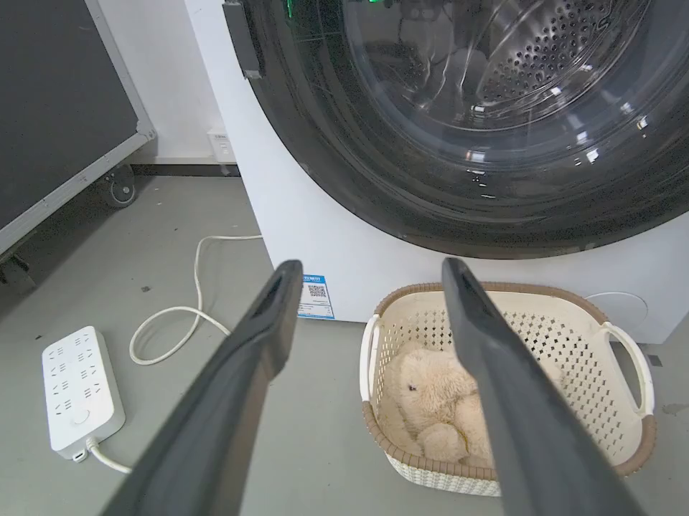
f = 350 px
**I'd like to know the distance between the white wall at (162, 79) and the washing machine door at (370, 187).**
~90.7cm

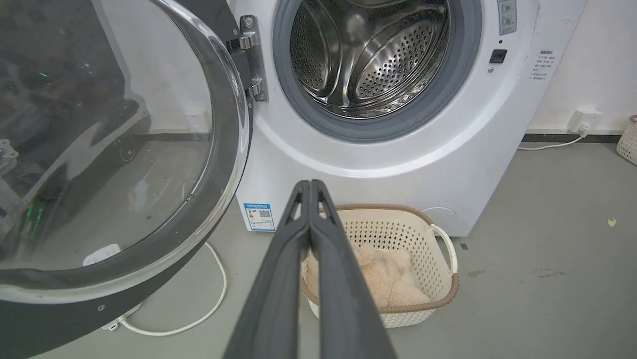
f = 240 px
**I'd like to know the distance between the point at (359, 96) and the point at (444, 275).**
~59.1cm

